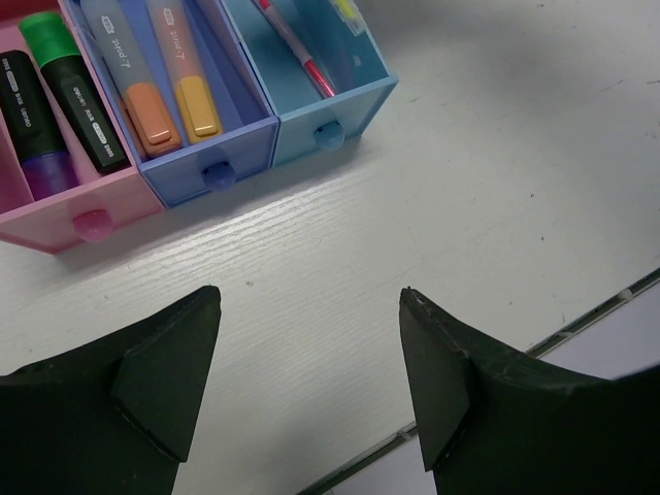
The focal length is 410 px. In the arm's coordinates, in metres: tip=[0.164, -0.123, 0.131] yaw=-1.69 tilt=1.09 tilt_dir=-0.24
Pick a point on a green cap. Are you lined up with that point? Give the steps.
Green cap: pixel (48, 38)
Going straight down, the gripper lands at: (274, 310)
Error right in the picture ≈ -0.146 m
Error up in the picture ≈ 0.165 m
Picture right, in the arm's axes = (cos(yaw), sin(yaw)) = (cos(-1.69), sin(-1.69)) = (-0.119, -0.993)
Picture up, in the arm's axes = (-sin(yaw), cos(yaw)) = (0.993, -0.119)
Move = error right * picture right + error up * picture up = -0.146 * (-0.119, -0.993) + 0.165 * (0.993, -0.119) = (0.181, 0.125) m
Goal = tip + move = (0.164, -0.123) + (0.181, 0.125) = (0.345, 0.002) m
Length of the move = sqrt(0.181^2 + 0.125^2) = 0.220 m
Lined up (within 0.02 m)? 0.220 >= 0.02, so no
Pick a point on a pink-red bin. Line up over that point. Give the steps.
Pink-red bin: pixel (41, 222)
Going straight down, the gripper lands at: (274, 310)
Error right in the picture ≈ -0.120 m
Error up in the picture ≈ 0.039 m
Picture right, in the arm's axes = (cos(yaw), sin(yaw)) = (cos(-1.69), sin(-1.69)) = (-0.119, -0.993)
Picture up, in the arm's axes = (-sin(yaw), cos(yaw)) = (0.993, -0.119)
Move = error right * picture right + error up * picture up = -0.120 * (-0.119, -0.993) + 0.039 * (0.993, -0.119) = (0.053, 0.115) m
Goal = tip + move = (0.164, -0.123) + (0.053, 0.115) = (0.217, -0.008) m
Length of the move = sqrt(0.053^2 + 0.115^2) = 0.127 m
Lined up to begin with (within 0.02 m)? 0.127 >= 0.02, so no
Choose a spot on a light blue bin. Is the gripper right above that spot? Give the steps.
Light blue bin: pixel (340, 98)
Going straight down, the gripper lands at: (274, 310)
Error right in the picture ≈ 0.026 m
Error up in the picture ≈ 0.111 m
Picture right, in the arm's axes = (cos(yaw), sin(yaw)) = (cos(-1.69), sin(-1.69)) = (-0.119, -0.993)
Picture up, in the arm's axes = (-sin(yaw), cos(yaw)) = (0.993, -0.119)
Move = error right * picture right + error up * picture up = 0.026 * (-0.119, -0.993) + 0.111 * (0.993, -0.119) = (0.107, -0.039) m
Goal = tip + move = (0.164, -0.123) + (0.107, -0.039) = (0.271, -0.162) m
Length of the move = sqrt(0.107^2 + (-0.039)^2) = 0.114 m
Lined up (within 0.02 m)? 0.114 >= 0.02, so no
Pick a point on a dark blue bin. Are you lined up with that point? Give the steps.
Dark blue bin: pixel (242, 134)
Going straight down, the gripper lands at: (274, 310)
Error right in the picture ≈ -0.025 m
Error up in the picture ≈ 0.085 m
Picture right, in the arm's axes = (cos(yaw), sin(yaw)) = (cos(-1.69), sin(-1.69)) = (-0.119, -0.993)
Picture up, in the arm's axes = (-sin(yaw), cos(yaw)) = (0.993, -0.119)
Move = error right * picture right + error up * picture up = -0.025 * (-0.119, -0.993) + 0.085 * (0.993, -0.119) = (0.087, 0.015) m
Goal = tip + move = (0.164, -0.123) + (0.087, 0.015) = (0.251, -0.108) m
Length of the move = sqrt(0.087^2 + 0.015^2) = 0.088 m
Lined up (within 0.02 m)? 0.088 >= 0.02, so no
